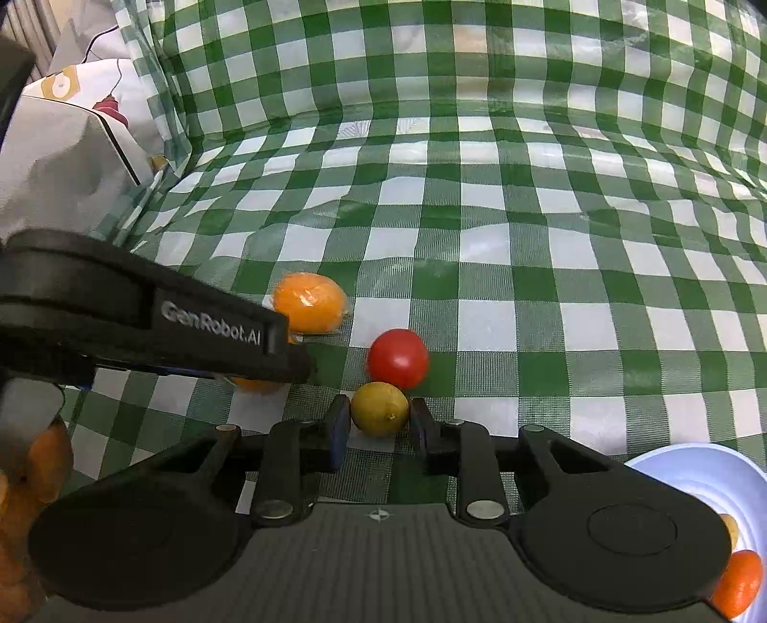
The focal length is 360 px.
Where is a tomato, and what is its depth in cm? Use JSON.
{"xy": [398, 358], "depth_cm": 17.3}
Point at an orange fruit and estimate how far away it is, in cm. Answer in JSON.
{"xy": [312, 301], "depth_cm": 19.0}
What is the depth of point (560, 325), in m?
0.183
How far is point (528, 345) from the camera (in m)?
0.182
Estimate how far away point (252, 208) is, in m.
0.276
